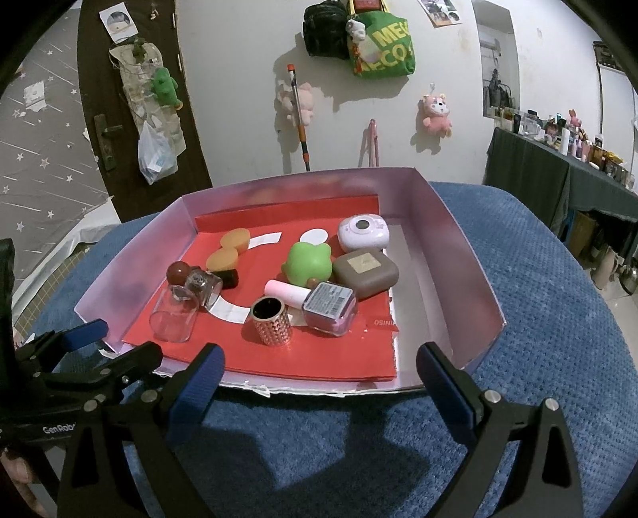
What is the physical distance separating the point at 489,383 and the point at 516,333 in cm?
5.7

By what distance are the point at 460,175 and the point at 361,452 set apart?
1.686 metres

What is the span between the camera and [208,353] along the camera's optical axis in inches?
3.67

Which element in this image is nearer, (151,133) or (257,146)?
(151,133)

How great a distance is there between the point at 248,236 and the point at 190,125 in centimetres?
144.1

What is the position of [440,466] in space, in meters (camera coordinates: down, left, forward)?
(0.111, -0.071, 0.098)

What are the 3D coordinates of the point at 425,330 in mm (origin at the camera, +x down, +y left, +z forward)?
(42, -82, 174)

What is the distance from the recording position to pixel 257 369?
16.6 cm

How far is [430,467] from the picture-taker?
0.325ft

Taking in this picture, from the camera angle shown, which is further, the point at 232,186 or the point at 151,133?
the point at 151,133

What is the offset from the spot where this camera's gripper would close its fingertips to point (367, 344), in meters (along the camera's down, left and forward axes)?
(0.012, -0.034, 0.041)

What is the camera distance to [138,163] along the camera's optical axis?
81.9cm

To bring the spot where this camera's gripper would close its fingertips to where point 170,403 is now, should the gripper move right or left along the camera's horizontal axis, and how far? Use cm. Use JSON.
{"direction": "left", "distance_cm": 5.0}

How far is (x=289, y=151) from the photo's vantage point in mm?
1346

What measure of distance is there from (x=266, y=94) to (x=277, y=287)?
1.403 m

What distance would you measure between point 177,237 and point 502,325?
1.193ft

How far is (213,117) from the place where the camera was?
3.886 ft

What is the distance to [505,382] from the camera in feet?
0.412

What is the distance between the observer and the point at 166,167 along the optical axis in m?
0.918

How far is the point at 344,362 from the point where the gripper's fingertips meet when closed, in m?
0.043

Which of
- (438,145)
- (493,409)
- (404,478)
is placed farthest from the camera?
(438,145)

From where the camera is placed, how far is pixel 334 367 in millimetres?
160

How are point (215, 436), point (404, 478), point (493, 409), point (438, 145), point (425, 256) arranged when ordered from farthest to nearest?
1. point (438, 145)
2. point (425, 256)
3. point (215, 436)
4. point (404, 478)
5. point (493, 409)

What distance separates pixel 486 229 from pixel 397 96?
1230 millimetres

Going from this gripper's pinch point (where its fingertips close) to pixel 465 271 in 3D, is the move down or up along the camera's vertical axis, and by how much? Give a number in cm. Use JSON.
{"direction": "up", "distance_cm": 4.0}

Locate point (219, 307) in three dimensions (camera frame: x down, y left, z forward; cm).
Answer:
(3.0, 9.7, 22.0)

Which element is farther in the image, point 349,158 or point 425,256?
point 349,158
